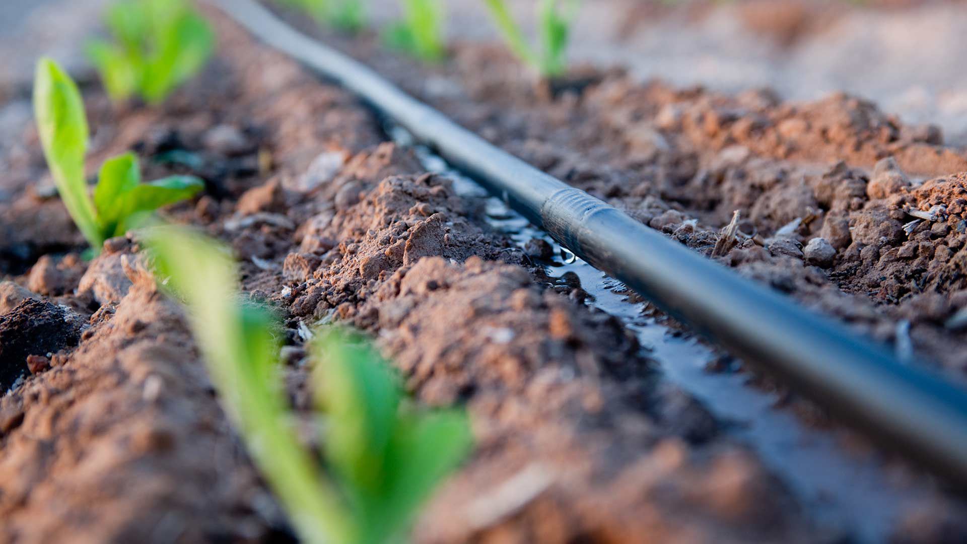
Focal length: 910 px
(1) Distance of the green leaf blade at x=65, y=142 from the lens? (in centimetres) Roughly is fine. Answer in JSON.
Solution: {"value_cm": 27}
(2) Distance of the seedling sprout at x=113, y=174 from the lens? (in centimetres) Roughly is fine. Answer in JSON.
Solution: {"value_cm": 26}
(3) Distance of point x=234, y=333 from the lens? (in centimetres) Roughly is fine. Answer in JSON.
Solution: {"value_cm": 15}
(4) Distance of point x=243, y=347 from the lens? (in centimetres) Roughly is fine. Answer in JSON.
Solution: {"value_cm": 15}
